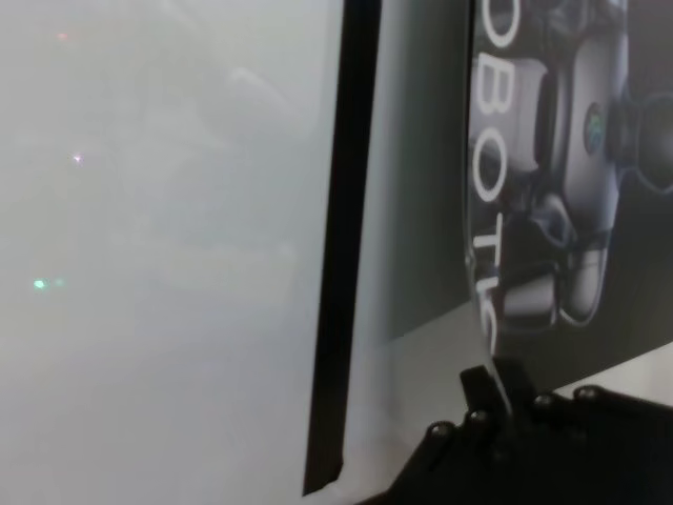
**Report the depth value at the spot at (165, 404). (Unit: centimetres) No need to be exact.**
19 cm

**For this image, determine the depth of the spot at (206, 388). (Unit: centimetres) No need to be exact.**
20 cm

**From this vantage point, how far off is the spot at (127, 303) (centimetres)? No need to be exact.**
18 cm

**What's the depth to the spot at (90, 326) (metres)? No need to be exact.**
0.18 m

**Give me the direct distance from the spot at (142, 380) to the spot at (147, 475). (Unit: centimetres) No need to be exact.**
3 cm

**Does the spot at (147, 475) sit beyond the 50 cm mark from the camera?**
no

